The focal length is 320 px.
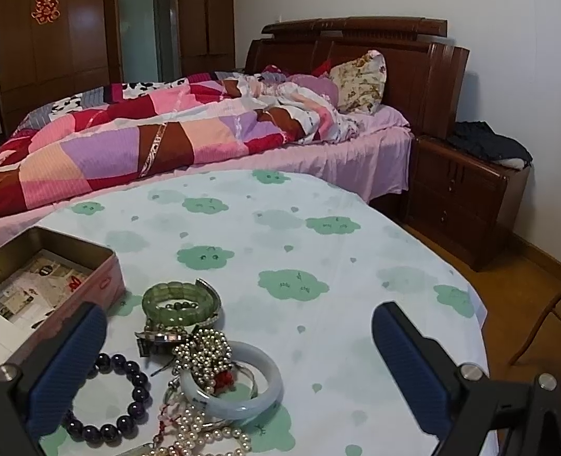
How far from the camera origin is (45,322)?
0.188 metres

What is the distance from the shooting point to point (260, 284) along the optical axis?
12.47 inches

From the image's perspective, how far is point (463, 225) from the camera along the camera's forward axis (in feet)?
4.118

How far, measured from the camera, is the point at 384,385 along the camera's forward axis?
0.700 feet

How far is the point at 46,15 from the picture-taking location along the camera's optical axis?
1893mm

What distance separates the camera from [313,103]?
128.7 cm

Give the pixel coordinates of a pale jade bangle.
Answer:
(241, 400)

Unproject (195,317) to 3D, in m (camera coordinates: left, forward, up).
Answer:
(0.069, 0.252, -0.075)

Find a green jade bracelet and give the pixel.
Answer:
(176, 298)

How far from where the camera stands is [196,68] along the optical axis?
118.20 inches

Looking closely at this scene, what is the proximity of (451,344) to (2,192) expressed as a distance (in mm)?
1042

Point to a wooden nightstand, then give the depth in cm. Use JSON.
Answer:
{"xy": [465, 197], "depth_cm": 121.1}

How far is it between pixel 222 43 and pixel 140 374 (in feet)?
11.854

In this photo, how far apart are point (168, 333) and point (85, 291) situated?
8.6 centimetres

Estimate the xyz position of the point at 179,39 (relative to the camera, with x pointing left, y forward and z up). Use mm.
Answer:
(970, 2726, 1924)

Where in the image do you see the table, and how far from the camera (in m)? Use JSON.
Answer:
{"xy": [298, 244], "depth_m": 0.376}

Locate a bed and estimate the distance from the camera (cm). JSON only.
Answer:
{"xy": [152, 150], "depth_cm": 89.7}

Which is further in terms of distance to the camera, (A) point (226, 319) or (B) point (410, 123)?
(B) point (410, 123)

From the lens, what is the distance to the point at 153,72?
3.445 metres

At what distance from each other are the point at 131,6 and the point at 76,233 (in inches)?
155.62

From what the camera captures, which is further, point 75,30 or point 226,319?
point 75,30

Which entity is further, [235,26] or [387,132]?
[235,26]

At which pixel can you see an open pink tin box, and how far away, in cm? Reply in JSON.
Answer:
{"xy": [100, 283], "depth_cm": 25.7}
